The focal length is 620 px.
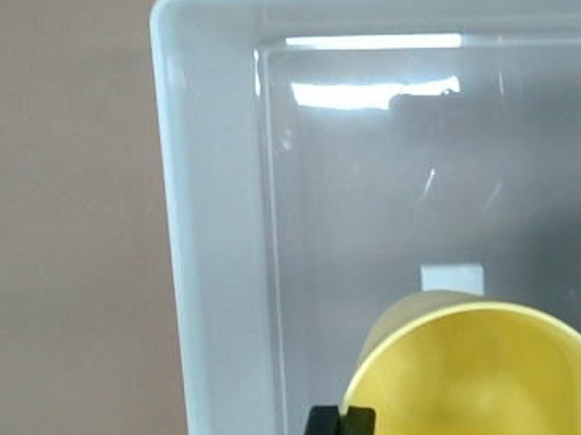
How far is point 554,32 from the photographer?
12.14 inches

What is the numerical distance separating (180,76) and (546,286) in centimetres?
22.6

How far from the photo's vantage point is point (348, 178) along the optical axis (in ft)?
1.165

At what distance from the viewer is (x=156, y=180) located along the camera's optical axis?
0.386 metres

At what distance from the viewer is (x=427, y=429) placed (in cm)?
26.8

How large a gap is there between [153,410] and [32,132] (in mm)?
191

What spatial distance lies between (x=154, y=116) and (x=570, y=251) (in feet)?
0.833

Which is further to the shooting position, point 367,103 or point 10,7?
point 10,7

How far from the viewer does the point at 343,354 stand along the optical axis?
0.375m

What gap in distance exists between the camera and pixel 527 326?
0.789ft

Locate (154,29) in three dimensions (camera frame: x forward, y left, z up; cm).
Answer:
(26.2, 5.4, 7.7)

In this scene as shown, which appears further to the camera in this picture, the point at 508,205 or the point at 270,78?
the point at 270,78

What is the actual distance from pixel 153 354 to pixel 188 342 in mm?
128

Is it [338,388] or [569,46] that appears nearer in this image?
[569,46]

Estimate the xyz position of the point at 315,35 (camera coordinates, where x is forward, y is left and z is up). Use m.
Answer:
(0.342, -0.014, 0.100)

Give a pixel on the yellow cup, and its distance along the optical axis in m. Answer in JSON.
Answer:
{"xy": [488, 416], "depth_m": 0.263}

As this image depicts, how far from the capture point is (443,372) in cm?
28.8

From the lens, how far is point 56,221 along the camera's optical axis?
0.408 metres
